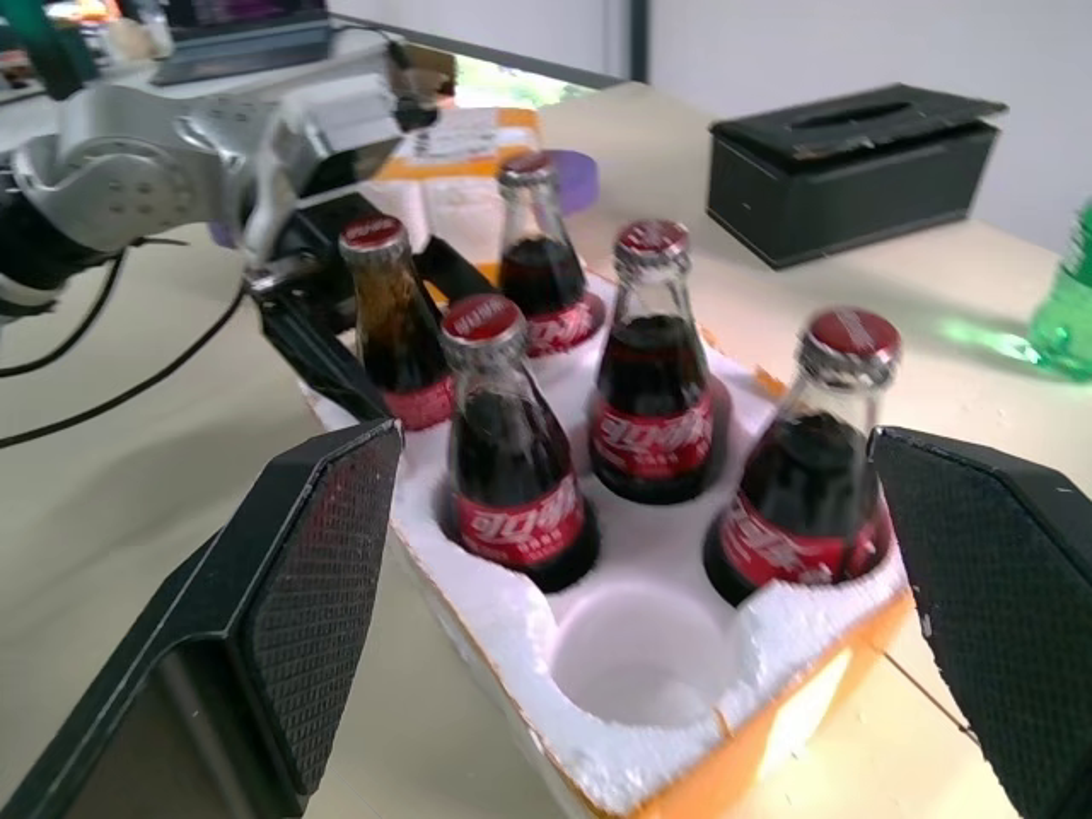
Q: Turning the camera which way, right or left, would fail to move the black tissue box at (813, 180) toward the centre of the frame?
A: left
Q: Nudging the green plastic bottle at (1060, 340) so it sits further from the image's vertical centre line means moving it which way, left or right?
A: right
